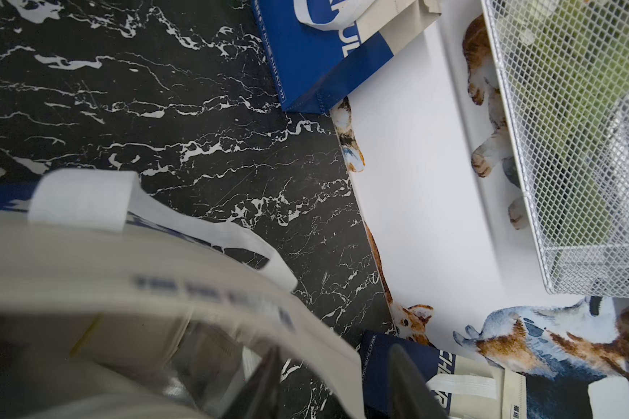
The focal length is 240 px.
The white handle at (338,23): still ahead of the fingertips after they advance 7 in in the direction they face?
yes
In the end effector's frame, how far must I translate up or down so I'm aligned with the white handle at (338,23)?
up by 6.5 in
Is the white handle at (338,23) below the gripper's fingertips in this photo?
no
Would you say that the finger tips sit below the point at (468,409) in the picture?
no
